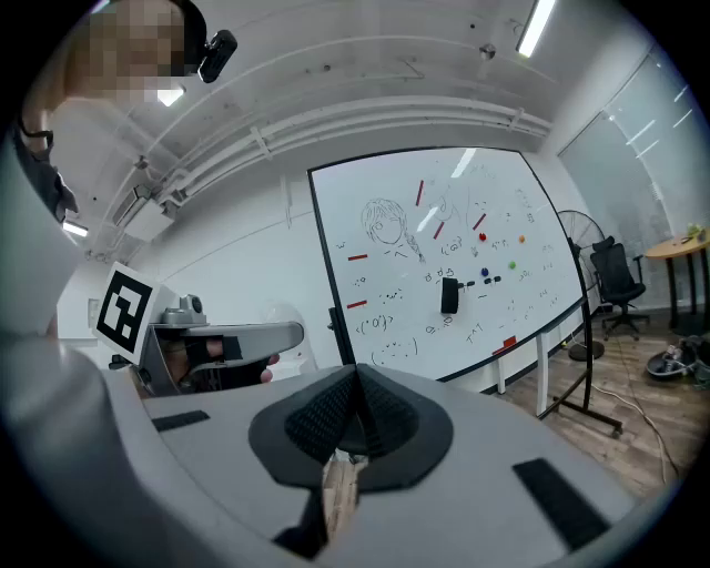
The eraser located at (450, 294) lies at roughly 47cm from the camera.
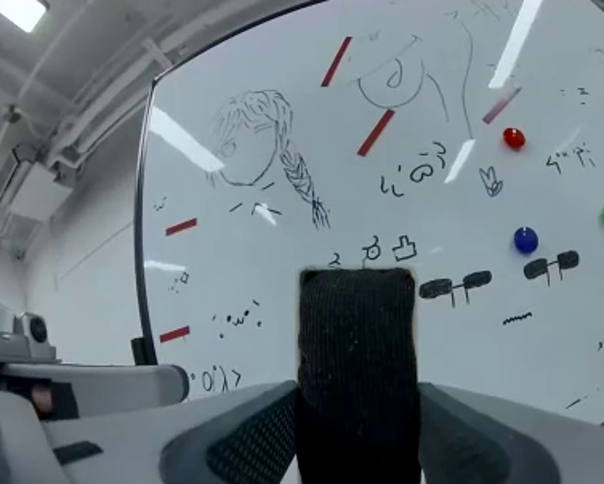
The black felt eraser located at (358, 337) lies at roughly 8cm from the camera.
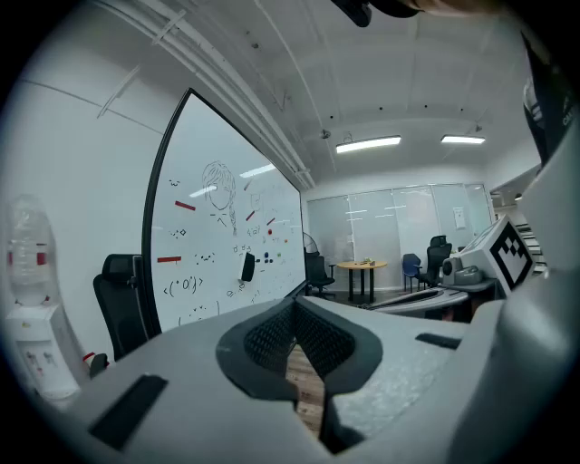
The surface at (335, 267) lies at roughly 307cm from the camera.
